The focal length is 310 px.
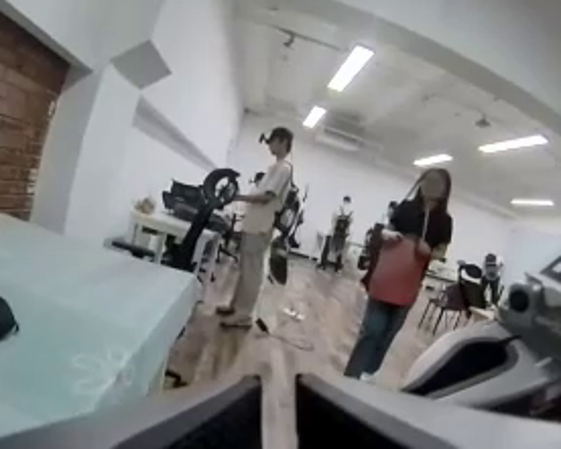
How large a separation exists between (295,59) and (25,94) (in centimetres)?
359.7

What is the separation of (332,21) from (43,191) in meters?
1.652

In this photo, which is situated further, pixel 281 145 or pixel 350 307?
pixel 350 307

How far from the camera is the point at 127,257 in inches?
37.54

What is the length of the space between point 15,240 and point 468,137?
5.305 metres

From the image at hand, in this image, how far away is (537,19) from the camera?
1401 mm

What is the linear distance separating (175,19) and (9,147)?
3.194 feet

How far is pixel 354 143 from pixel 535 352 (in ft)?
16.822

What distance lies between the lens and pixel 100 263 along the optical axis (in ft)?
2.665

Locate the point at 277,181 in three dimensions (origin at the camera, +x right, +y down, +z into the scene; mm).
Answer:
(-24, -330, 2346)

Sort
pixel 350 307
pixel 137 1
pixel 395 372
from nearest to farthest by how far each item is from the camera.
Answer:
pixel 137 1 < pixel 395 372 < pixel 350 307

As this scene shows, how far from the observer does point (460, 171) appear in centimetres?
507.7

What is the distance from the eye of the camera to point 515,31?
1397 millimetres

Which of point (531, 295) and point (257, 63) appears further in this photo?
point (257, 63)

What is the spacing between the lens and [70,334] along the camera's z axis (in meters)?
0.439

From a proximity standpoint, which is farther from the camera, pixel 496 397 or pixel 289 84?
pixel 289 84

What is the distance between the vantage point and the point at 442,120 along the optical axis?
4129mm

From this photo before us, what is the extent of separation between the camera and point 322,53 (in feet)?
11.618

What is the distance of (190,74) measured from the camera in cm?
238.4

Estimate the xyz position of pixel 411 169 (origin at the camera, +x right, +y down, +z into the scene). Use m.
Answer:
(2.314, -0.975, 5.150)

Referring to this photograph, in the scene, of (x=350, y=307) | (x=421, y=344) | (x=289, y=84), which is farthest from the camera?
(x=289, y=84)

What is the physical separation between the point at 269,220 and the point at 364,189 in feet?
10.451

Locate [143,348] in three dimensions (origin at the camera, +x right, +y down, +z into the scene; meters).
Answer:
(-0.248, 0.225, 0.506)
